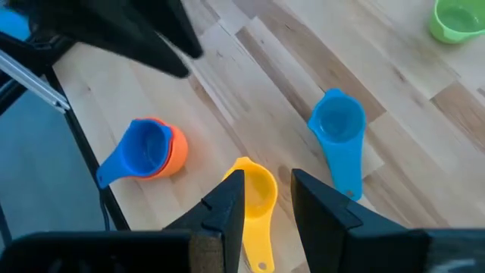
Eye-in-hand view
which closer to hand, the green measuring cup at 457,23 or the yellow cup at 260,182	yellow cup
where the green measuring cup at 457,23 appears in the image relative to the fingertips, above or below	above
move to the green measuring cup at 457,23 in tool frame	24.7 cm to the right, then 8.1 cm up, then 23.4 cm forward
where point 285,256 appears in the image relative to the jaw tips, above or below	below
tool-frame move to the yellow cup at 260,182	0.5 cm to the right, then 10.9 cm down, then 17.9 cm forward
